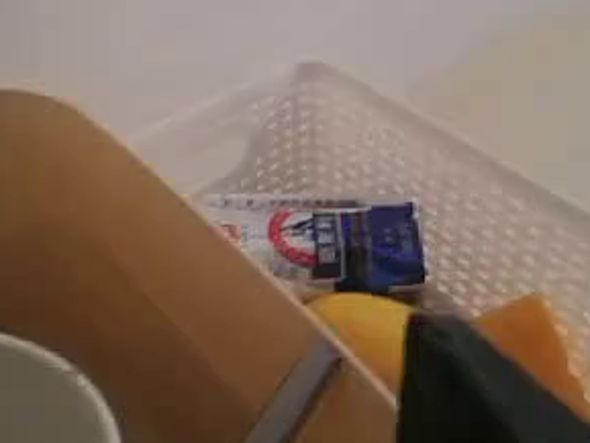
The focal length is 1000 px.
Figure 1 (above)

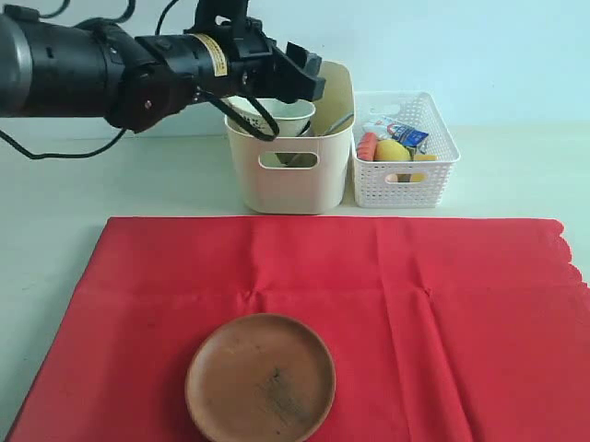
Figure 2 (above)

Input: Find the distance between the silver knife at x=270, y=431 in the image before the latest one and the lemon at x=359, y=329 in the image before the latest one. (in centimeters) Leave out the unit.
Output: 10.6
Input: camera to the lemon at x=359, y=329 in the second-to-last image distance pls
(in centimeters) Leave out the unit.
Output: 38.5
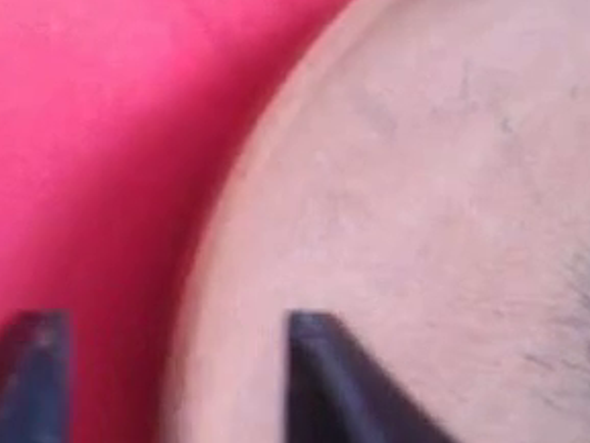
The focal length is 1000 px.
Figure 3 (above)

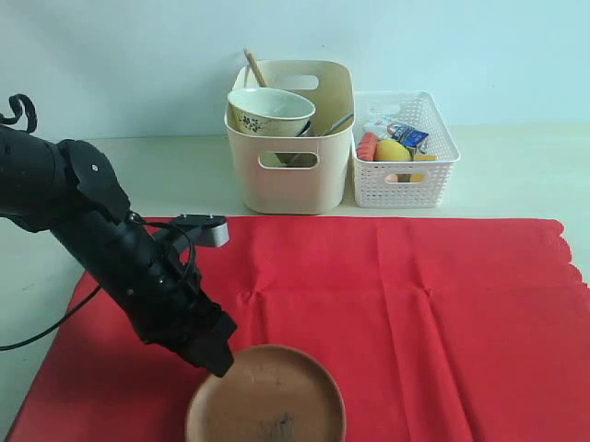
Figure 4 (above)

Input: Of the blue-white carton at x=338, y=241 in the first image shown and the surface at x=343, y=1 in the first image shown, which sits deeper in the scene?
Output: surface at x=343, y=1 in the first image shown
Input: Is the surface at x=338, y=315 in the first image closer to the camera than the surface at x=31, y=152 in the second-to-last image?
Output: nope
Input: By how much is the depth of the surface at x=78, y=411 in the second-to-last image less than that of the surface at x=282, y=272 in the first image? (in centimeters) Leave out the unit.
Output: 28.4
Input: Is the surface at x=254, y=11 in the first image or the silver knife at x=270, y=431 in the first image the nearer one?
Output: silver knife at x=270, y=431 in the first image
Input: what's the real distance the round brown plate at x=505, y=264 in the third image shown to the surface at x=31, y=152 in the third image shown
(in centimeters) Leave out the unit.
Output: 7.6
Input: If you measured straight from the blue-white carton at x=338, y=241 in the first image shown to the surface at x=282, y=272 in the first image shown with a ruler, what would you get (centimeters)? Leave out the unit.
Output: 2.8
